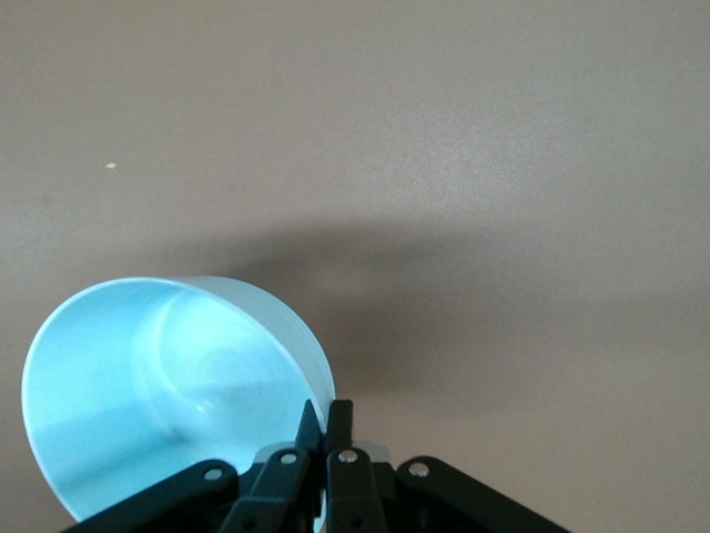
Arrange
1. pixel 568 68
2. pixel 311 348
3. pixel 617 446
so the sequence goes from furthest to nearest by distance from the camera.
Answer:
pixel 617 446
pixel 568 68
pixel 311 348

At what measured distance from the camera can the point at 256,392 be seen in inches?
7.49

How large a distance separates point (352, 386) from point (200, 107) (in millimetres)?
210

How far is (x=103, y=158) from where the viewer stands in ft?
0.937

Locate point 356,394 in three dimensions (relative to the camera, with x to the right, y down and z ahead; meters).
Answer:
(-0.001, 0.086, 0.292)

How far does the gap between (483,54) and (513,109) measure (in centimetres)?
3.7

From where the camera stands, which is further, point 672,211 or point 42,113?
point 42,113

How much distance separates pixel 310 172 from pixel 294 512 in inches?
8.39

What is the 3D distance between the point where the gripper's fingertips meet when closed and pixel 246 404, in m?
0.048

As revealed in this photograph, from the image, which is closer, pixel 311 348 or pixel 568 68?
pixel 311 348

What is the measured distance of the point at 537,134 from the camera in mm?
261

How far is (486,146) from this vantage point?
10.41 inches

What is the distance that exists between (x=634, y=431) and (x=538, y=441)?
6.1cm

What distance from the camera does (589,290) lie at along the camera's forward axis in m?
0.270

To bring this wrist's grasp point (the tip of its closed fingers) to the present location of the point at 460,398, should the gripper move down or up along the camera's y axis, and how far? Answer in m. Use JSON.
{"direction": "down", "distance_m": 0.027}

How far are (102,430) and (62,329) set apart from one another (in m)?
0.053

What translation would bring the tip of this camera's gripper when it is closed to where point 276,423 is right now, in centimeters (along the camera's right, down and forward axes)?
(-2.5, 1.0, 2.8)

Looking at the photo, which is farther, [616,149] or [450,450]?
[450,450]

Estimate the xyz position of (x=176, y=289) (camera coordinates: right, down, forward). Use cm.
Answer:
(-7.4, 0.9, 17.4)

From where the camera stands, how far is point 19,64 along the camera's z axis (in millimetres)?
282

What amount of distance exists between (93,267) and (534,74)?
0.314 meters

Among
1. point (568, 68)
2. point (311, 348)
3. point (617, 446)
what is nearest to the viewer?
point (311, 348)

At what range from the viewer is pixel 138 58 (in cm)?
27.6

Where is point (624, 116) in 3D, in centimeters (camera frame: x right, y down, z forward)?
(16.0, -9.1, 25.6)

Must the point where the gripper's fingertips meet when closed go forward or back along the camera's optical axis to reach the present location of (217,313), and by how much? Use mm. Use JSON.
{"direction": "forward", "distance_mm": 19}

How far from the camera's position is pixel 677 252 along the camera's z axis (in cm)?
26.3

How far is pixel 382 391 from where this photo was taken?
0.951 feet
